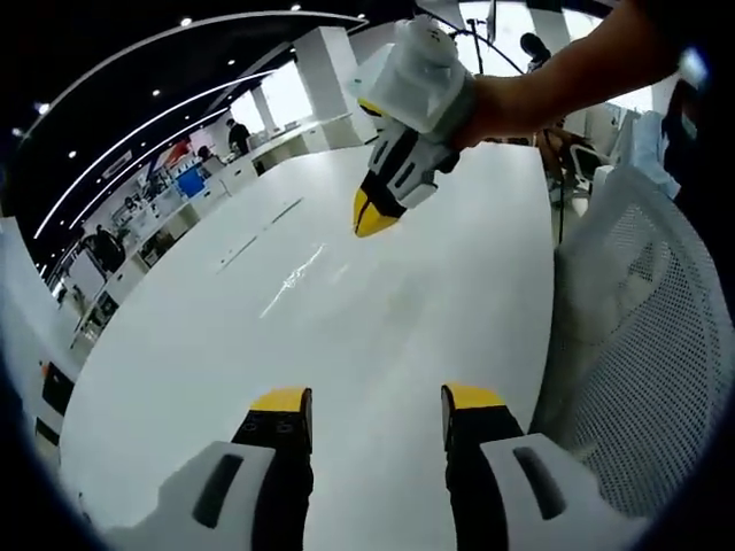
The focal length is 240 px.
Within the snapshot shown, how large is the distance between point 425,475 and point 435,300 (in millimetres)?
183

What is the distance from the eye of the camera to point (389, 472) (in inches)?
5.94

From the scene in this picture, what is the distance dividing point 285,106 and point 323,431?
5.411 metres

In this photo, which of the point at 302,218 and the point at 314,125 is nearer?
the point at 302,218

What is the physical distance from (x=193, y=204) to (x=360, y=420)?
2.216 meters

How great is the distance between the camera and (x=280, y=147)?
2.441 meters

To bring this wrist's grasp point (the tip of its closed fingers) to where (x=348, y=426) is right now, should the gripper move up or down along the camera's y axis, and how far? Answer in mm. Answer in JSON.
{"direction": "down", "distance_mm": 81}

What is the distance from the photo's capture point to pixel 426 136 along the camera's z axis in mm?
156

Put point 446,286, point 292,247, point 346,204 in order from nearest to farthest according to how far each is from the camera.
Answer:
point 446,286 < point 292,247 < point 346,204

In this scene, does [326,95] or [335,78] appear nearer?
[335,78]

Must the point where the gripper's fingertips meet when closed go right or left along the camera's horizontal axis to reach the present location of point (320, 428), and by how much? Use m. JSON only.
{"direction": "left", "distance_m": 0.047}

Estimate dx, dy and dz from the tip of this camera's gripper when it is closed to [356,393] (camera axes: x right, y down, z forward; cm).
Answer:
(-1.5, 5.7, 8.8)

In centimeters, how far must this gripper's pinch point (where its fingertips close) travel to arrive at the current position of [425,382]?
10.2

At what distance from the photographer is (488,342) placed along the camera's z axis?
0.213 metres

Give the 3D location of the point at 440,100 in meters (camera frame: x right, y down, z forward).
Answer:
(0.042, -0.113, 0.121)

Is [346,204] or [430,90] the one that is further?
[346,204]

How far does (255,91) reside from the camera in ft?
12.231

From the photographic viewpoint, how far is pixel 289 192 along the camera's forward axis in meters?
0.689

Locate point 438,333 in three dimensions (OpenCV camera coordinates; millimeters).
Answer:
(64, 55, 237)

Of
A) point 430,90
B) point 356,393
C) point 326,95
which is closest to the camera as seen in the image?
point 430,90

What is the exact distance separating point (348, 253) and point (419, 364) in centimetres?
21.3

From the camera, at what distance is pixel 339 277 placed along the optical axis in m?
0.339

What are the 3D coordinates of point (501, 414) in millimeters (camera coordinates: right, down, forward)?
(47, 51, 72)

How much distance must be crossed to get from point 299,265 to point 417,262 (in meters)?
0.192

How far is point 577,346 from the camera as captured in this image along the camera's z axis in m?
0.172

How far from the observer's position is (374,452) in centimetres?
16.6

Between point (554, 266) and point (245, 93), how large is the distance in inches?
248.49
